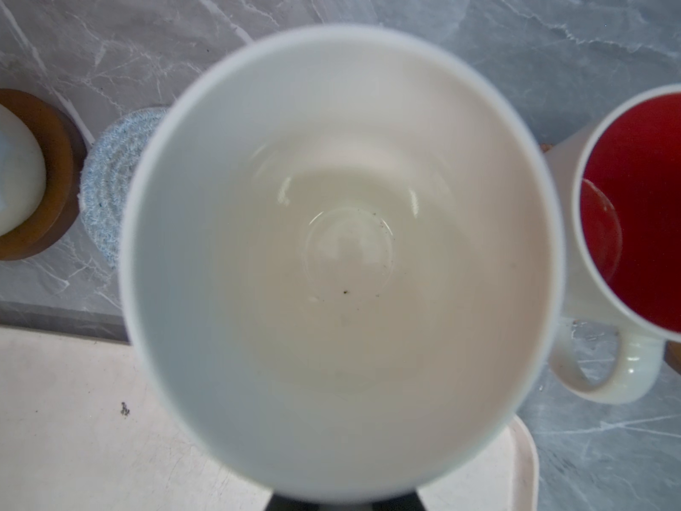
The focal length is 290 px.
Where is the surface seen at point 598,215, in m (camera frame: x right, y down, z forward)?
(0.154, -0.023, 0.163)

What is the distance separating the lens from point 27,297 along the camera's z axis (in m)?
0.205

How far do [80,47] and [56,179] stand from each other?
97mm

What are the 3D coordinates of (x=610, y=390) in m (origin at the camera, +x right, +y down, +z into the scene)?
(0.107, 0.050, 0.111)

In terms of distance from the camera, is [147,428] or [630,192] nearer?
[630,192]

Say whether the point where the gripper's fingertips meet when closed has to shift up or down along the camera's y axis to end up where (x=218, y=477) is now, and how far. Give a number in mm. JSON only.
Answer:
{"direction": "down", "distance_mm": 82}

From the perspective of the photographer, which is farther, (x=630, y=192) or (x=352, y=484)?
(x=630, y=192)

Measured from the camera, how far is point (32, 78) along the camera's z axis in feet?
0.704

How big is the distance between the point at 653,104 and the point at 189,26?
0.882ft

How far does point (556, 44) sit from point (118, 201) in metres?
0.313

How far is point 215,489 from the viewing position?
186 mm

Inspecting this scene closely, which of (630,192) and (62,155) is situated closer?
(630,192)

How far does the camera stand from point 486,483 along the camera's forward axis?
17.2cm

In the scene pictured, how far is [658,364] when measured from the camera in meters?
0.104

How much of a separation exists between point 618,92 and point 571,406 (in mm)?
194

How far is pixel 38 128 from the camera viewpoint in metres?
0.198

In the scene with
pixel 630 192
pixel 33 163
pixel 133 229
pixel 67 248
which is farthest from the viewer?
pixel 67 248

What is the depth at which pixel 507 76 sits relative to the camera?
0.187 metres

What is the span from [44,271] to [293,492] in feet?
0.813

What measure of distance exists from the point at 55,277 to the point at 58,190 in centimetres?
5.6

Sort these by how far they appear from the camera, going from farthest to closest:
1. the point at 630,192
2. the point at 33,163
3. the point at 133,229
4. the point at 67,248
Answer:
the point at 67,248 → the point at 33,163 → the point at 630,192 → the point at 133,229

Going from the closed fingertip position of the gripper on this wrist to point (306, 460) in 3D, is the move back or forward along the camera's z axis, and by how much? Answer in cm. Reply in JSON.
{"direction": "back", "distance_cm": 3.6}

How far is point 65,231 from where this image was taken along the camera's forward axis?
205mm

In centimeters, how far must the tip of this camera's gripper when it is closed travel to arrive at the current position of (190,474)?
15.5

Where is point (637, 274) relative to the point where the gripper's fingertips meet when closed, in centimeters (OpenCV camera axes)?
(15.4, -3.9, 4.9)

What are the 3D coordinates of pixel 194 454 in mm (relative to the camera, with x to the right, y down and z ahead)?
(-91, 117, 188)

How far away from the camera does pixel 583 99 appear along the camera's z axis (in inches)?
7.18
